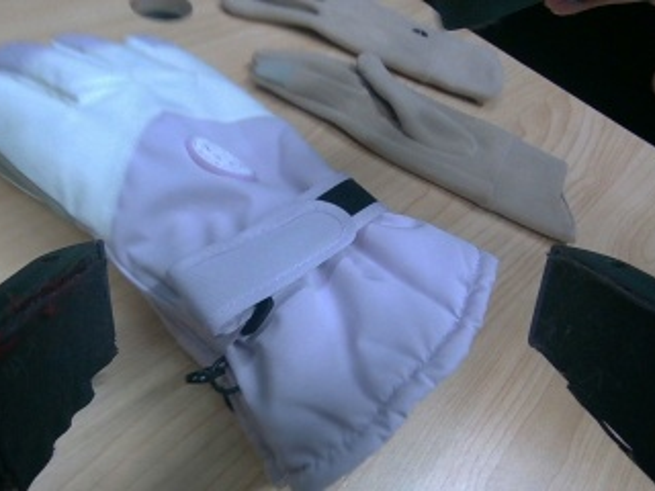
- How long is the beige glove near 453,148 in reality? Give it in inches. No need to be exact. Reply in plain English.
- A ruler laid along the beige glove near 453,148 would read about 9 inches.
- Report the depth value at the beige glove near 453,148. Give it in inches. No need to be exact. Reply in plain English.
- From the lens, the beige glove near 453,148 is about 12 inches away.
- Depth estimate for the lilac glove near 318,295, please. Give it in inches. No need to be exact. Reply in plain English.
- The lilac glove near 318,295 appears at a camera distance of 6 inches.
